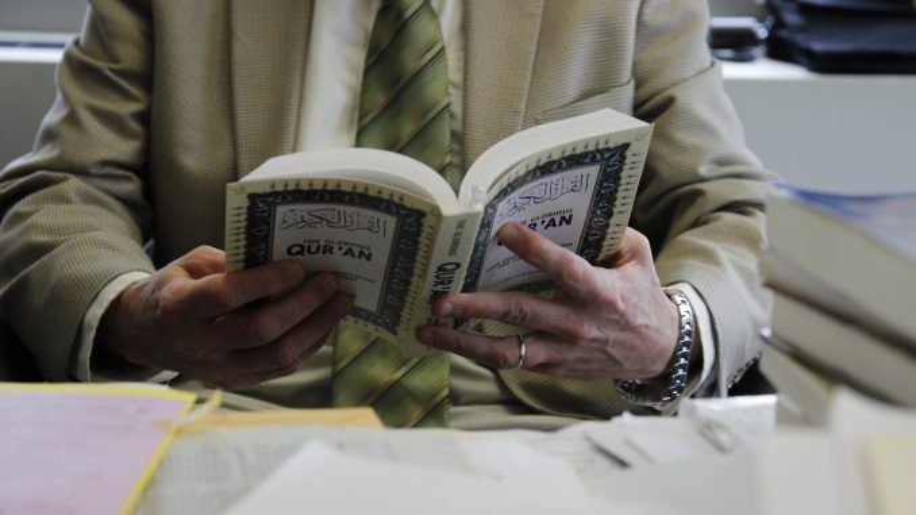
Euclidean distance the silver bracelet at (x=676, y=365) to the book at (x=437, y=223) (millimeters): 214
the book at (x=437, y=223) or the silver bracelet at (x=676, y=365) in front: book
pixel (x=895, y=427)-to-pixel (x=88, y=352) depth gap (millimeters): 400
